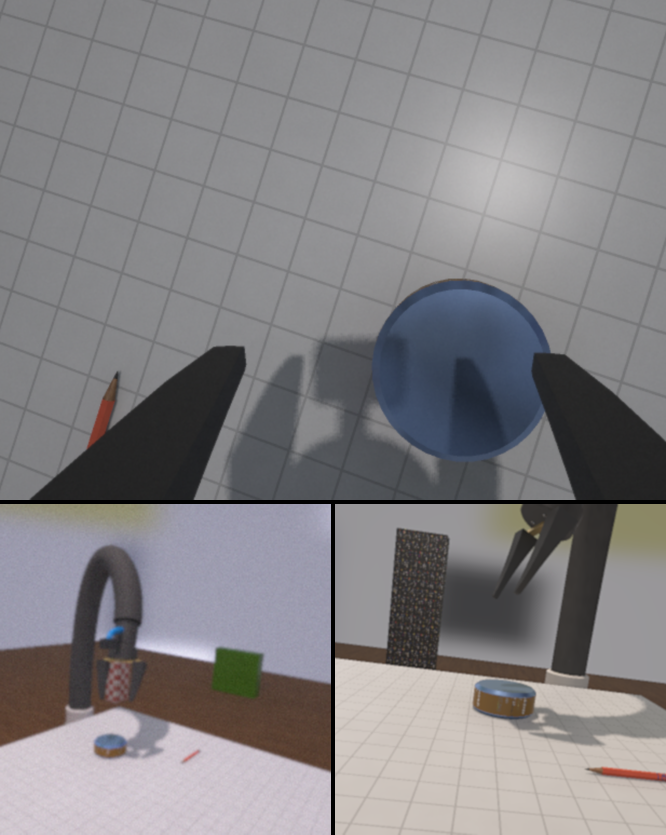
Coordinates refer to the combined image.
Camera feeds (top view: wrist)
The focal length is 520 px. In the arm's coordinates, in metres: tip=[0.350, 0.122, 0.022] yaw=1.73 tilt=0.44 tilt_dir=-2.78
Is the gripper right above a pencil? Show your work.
Pencil: at (104, 411)
Where the gripper would land: (412, 311)
Error right in the image: about -0.171 m
Error up in the image: about -0.064 m
Image right, in the arm's axes = (cos(yaw), sin(yaw)) = (cos(1.73), sin(1.73)) = (-0.159, 0.987)
Image up, in the arm's axes = (-sin(yaw), cos(yaw)) = (-0.987, -0.159)
Move = error right * image right + error up * image up = -0.171 * (-0.159, 0.987) + (-0.064) * (-0.987, -0.159) = (0.090, -0.159) m
New position = tip + move = (0.350, 0.122) + (0.090, -0.159) = (0.440, -0.037) m
Length of the move = sqrt(0.090^2 + (-0.159)^2) = 0.183 m
Lined up (within 0.02 m)? 0.183 >= 0.02, so no
